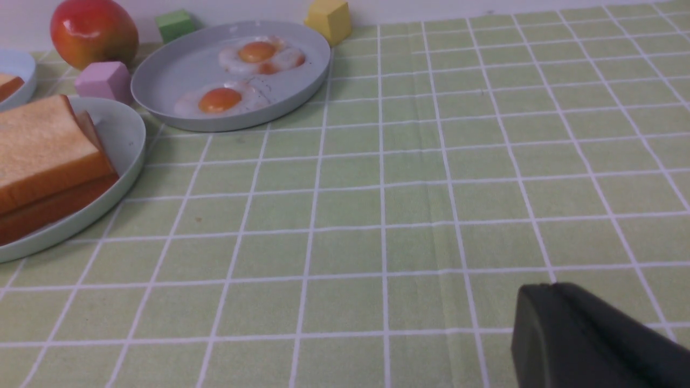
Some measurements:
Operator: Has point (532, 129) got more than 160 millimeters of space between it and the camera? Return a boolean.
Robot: true
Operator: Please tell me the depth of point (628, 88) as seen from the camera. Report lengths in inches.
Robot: Point (628, 88) sits about 16.1 inches away.
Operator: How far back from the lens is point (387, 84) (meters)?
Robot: Close to 0.450 meters.
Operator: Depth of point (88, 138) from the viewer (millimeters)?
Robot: 354 millimeters, roughly.
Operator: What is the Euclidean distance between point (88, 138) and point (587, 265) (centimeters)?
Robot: Approximately 34.3 centimeters.
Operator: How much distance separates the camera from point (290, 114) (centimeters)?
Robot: It's about 42.9 centimeters away.
